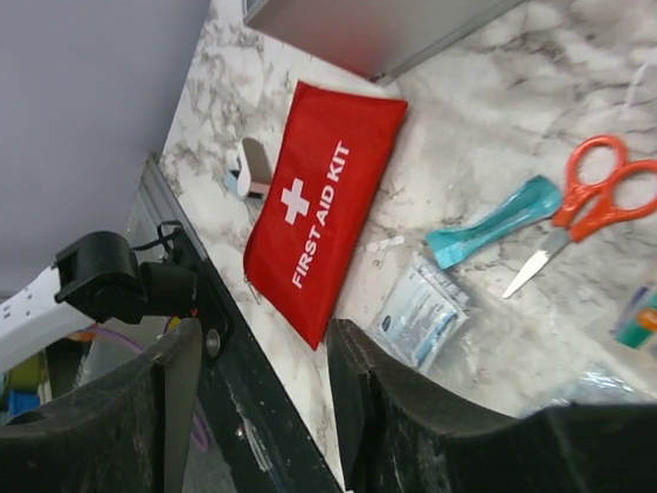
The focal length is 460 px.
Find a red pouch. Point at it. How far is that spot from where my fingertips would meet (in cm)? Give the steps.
Where the fingertips would meet: at (264, 326), depth ≈ 14.9 cm
Red pouch: at (338, 138), depth ≈ 33.3 cm
Ahead = object depth - fingertip depth = 33.3 - 14.9 = 18.4 cm
Right of the fingertips ≈ 4.5 cm
Down from the fingertips ≈ -11.3 cm
Straight-line distance = sqrt(ahead^2 + right^2 + down^2) = sqrt(18.4^2 + 4.5^2 + (-11.3)^2) = 22.1 cm
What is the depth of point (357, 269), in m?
0.342
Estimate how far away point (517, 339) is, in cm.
24.2
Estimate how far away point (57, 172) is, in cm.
67.9
